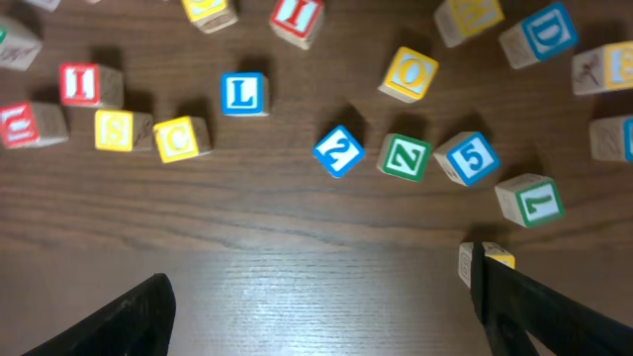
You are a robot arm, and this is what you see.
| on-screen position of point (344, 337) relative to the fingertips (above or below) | Below |
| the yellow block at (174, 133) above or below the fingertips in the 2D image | Above |
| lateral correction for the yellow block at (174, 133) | Left |
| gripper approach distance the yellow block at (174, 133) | 16.3 cm |
